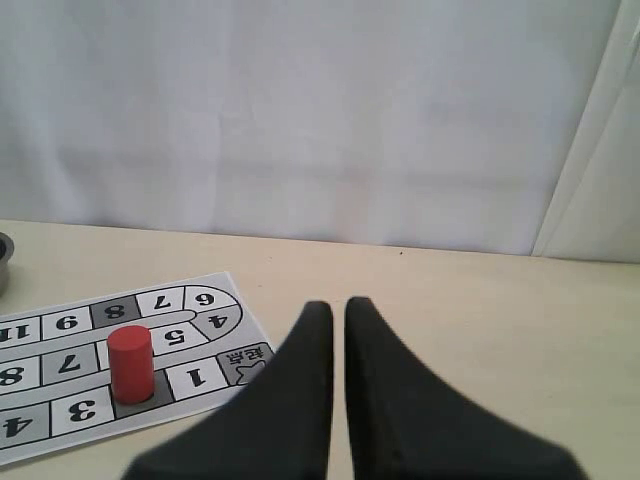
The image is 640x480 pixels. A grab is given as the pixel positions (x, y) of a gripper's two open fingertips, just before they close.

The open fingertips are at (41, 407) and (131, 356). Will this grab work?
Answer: No

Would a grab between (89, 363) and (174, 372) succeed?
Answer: Yes

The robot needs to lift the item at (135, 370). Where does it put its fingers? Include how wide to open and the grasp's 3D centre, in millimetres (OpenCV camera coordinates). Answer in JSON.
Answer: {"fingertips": [[95, 375], [167, 361]], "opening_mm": 55, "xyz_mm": [-155, 122, 412]}

